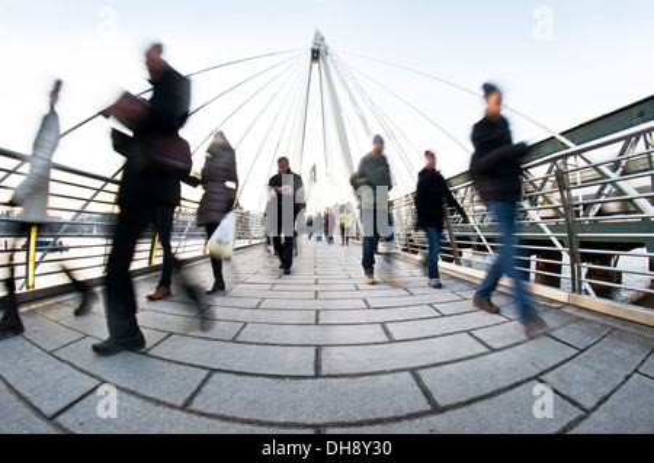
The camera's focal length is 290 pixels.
<question>How much extra distance from the camera does the woman holding bag at [218, 196] have compared with the person's shoe at [116, 347] in m? Reply in plain English.</question>
<answer>The distance from the camera to the woman holding bag at [218, 196] minus the distance to the person's shoe at [116, 347] comes out to 0.85 m.</answer>
<question>Based on this photo, what's the distance between the dark trousers at [121, 272] and the spot at pixel [35, 169] in m? Reply in plain English.</question>
<answer>Straight-line distance, the dark trousers at [121, 272] to the spot at pixel [35, 169]: 1.33 m.</answer>
<question>Tell me the distance from the viewpoint to the white plastic bag at [224, 238]. Use m. Reply in plain English.</question>
<answer>The white plastic bag at [224, 238] appears at a camera distance of 2.59 m.</answer>
<question>whether the dark trousers at [121, 272] is farther from the viewer than the spot at pixel [211, 196]</question>
<answer>no</answer>
<question>What's the depth to the spot at pixel [131, 171] in m? Reply in plain English.</question>
<answer>The depth of the spot at pixel [131, 171] is 1.89 m.</answer>
<question>Are the camera and the spot at pixel [28, 192] separated by more than 0.89 m?</question>
<answer>yes</answer>
